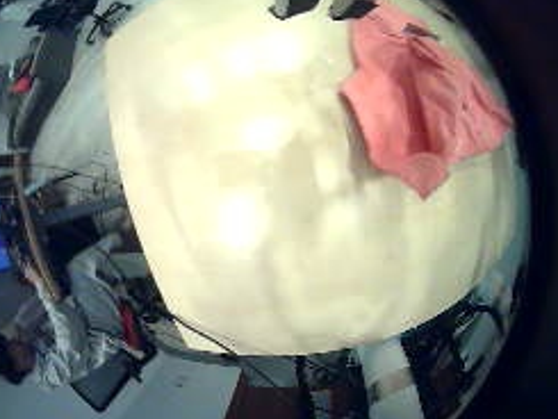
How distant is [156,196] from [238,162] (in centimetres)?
14.2

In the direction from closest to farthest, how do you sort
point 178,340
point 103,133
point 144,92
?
point 144,92, point 103,133, point 178,340

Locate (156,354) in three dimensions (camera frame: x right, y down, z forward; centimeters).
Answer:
(-71.9, 97.1, 67.9)

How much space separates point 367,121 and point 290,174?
0.11m

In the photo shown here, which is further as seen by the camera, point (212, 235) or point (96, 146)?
point (96, 146)

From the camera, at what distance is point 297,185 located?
0.21 m

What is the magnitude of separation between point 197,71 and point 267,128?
0.445ft

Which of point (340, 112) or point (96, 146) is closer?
point (340, 112)

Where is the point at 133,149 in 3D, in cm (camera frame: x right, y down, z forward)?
(-22.7, -10.5, 20.0)

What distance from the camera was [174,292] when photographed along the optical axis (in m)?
0.25

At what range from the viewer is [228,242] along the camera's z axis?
0.750 feet

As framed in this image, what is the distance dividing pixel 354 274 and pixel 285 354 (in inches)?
8.12

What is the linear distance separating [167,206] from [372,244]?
30.0cm

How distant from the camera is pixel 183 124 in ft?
0.64

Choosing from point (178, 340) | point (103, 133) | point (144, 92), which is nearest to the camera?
point (144, 92)

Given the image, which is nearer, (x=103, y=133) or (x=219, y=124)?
(x=219, y=124)

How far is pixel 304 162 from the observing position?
0.21 m

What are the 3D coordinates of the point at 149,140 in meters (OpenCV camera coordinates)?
(-0.190, -0.113, 0.199)

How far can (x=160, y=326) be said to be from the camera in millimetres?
1187

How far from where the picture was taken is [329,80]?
0.617 feet

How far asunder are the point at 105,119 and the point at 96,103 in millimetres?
282

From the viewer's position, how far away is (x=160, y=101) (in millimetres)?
187

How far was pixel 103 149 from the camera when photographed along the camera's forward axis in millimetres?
881
